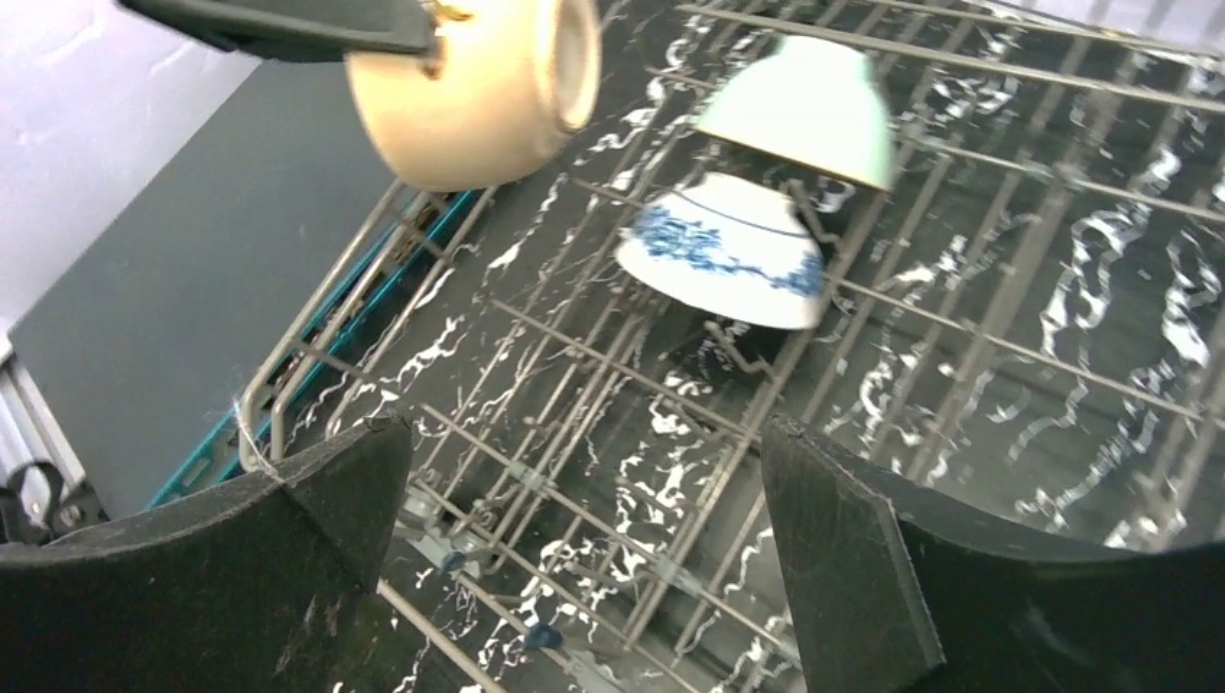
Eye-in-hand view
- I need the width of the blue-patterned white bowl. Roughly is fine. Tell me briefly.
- Roughly 99 mm.
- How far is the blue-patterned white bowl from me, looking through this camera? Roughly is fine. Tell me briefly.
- 301 mm from the camera.
